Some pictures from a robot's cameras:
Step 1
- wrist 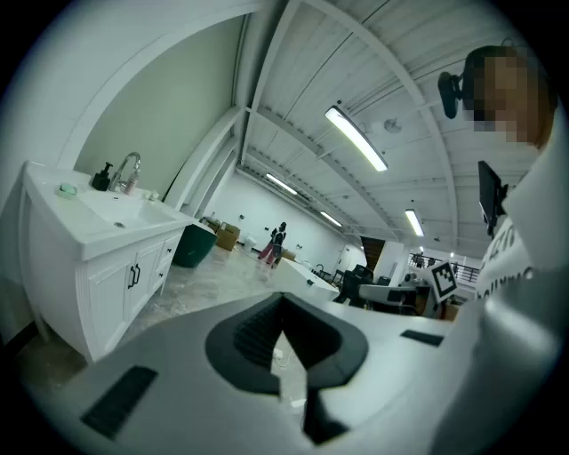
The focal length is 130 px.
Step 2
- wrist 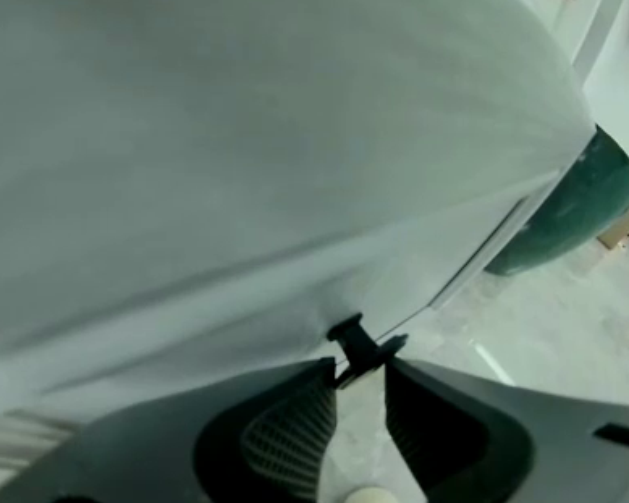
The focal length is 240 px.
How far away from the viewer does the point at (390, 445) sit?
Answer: Approx. 0.46 meters
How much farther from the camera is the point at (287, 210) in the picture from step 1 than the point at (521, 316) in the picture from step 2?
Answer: 4.12 meters
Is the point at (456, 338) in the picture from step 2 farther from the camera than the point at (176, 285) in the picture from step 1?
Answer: Nope
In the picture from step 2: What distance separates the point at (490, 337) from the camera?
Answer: Approx. 0.66 meters
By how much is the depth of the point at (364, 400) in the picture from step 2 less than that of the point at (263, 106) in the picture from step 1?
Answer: 1.33 meters
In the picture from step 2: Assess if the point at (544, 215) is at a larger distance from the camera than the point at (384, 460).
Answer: Yep
